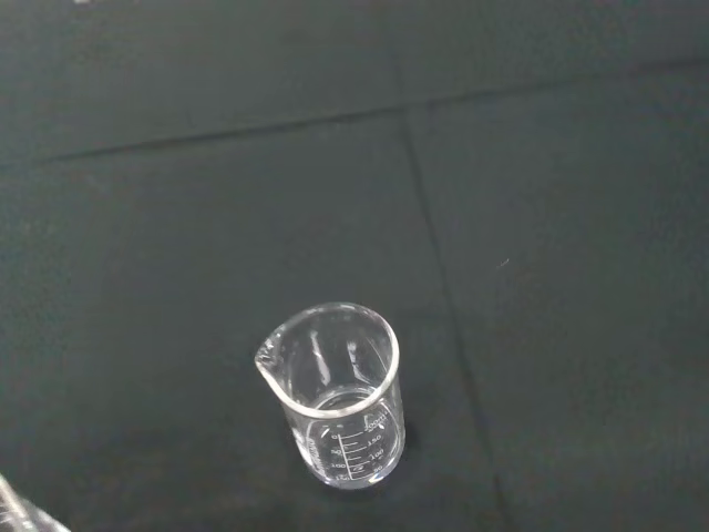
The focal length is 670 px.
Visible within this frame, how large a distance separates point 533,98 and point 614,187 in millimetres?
128

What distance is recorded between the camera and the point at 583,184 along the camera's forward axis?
534mm

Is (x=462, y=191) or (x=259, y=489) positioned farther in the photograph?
(x=462, y=191)

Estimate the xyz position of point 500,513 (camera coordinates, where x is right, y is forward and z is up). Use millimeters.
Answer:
(79, 377, -137)

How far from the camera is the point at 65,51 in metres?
0.736

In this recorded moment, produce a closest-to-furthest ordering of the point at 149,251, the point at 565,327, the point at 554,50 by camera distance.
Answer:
the point at 565,327 < the point at 149,251 < the point at 554,50

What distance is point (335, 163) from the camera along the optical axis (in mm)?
579

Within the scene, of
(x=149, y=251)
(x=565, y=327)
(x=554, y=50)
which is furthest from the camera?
(x=554, y=50)

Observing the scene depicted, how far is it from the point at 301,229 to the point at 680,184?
29.3cm

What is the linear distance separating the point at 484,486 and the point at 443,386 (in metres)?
0.067

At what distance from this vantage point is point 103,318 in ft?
1.626

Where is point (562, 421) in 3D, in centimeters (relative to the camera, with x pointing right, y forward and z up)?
(12.3, 40.8, -9.3)

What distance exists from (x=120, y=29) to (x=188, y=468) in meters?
0.538

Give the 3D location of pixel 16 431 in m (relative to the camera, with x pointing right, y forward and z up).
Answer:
(-0.221, 0.442, -0.107)

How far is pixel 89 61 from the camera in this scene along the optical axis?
28.27 inches

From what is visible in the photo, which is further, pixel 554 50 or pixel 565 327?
pixel 554 50

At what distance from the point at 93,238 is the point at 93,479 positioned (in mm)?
210

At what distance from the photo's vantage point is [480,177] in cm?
55.0

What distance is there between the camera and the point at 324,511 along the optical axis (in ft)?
1.268

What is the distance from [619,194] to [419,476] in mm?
274

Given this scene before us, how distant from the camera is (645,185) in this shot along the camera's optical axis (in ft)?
1.728

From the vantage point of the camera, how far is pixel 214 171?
58.7 centimetres

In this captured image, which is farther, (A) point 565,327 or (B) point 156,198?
(B) point 156,198
